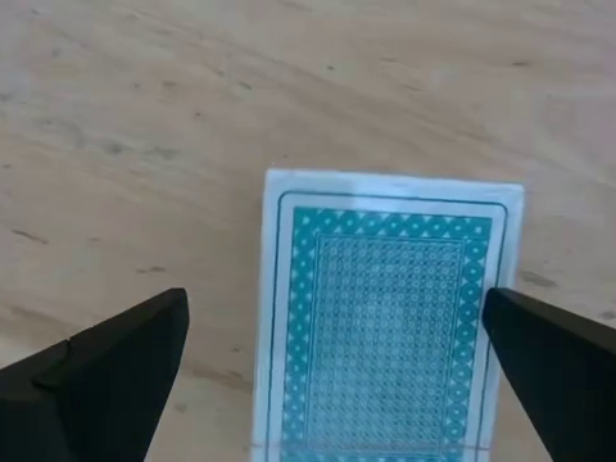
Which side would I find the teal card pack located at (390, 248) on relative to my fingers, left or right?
Right
